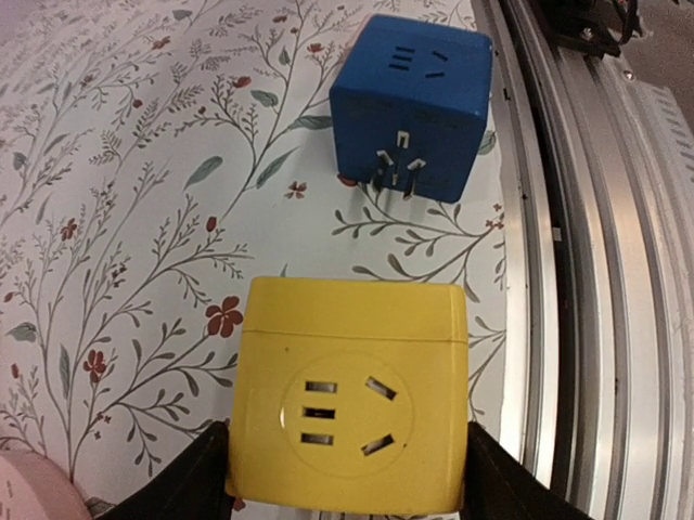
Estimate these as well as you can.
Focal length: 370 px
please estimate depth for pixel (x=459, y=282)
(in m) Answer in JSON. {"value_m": 0.154}
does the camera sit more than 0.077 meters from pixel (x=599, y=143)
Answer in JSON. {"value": true}
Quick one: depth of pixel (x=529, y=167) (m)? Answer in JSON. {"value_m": 0.181}
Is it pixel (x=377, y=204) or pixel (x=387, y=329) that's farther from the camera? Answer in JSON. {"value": "pixel (x=377, y=204)"}
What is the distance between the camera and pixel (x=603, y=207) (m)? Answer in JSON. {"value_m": 0.164}
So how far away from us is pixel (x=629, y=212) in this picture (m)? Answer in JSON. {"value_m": 0.161}
